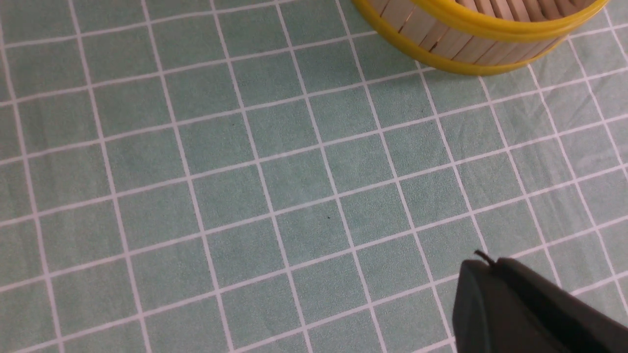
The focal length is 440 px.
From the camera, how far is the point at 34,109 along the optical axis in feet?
0.97

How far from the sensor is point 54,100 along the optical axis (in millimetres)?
300

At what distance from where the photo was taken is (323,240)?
30.9cm

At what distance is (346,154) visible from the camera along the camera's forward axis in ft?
1.07

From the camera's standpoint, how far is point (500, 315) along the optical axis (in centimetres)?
9.1

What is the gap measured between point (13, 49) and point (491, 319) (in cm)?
34.5

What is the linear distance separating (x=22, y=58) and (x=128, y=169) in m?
0.11

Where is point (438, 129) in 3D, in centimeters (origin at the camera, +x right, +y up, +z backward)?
(9.5, 4.1, -34.5)

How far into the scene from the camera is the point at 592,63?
15.28 inches

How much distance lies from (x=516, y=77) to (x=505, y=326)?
0.33m

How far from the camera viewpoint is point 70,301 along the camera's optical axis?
274 millimetres

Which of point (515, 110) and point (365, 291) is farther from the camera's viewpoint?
point (515, 110)

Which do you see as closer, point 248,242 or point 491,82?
point 248,242

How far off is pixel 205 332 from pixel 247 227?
0.07m

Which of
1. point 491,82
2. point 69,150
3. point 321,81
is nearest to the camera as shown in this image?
point 69,150

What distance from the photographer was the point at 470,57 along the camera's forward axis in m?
0.33

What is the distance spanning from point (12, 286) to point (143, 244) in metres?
0.08

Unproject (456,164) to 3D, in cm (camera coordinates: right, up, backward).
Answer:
(10.7, 1.3, -34.0)

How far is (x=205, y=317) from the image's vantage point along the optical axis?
11.19 inches

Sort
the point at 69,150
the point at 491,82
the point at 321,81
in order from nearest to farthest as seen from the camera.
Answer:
the point at 69,150
the point at 321,81
the point at 491,82

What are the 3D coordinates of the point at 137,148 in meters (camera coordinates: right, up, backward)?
(-0.122, 0.023, -0.302)

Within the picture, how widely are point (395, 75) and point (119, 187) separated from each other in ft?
0.72

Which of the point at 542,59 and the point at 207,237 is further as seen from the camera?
the point at 542,59
